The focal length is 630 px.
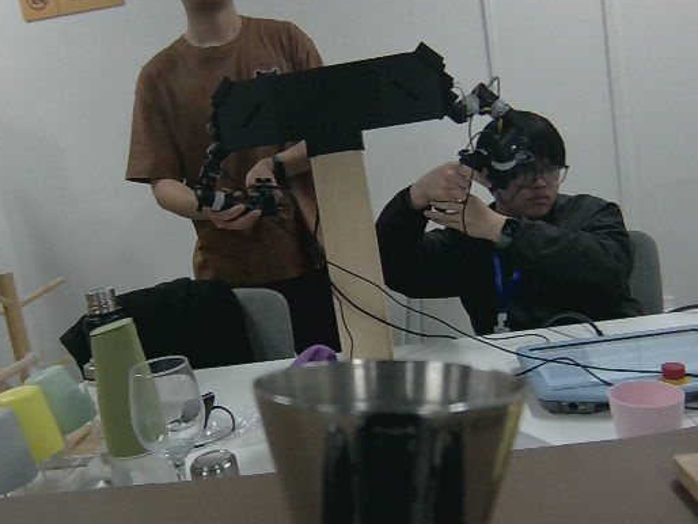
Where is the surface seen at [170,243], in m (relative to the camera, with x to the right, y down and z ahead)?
(-0.706, -0.072, 2.480)

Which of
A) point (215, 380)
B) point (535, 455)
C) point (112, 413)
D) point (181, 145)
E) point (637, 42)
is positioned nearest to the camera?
point (535, 455)

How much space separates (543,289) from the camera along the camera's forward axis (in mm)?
1360

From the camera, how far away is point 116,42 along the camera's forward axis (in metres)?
2.393

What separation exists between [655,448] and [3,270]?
2.574m

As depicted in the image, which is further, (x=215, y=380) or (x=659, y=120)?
(x=659, y=120)

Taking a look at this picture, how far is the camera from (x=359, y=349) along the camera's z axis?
1.171m

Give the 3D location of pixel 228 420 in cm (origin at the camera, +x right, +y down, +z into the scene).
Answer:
(-18.8, 24.8, 98.2)

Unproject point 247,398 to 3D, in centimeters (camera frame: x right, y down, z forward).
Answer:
(-17.4, 23.5, 108.2)

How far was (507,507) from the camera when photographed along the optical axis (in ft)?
1.569

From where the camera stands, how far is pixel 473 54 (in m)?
2.357

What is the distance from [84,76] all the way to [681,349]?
2.260 m

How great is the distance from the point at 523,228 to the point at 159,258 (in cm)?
164.1

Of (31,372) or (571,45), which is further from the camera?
(571,45)

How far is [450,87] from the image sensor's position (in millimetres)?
1117

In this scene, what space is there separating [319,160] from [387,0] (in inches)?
57.04

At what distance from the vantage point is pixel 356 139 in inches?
44.23

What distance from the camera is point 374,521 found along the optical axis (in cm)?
21.5

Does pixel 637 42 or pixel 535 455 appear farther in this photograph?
pixel 637 42

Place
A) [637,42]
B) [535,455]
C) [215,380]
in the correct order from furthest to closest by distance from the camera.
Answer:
1. [637,42]
2. [215,380]
3. [535,455]

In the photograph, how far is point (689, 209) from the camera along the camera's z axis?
2416mm

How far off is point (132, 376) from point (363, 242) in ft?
1.920
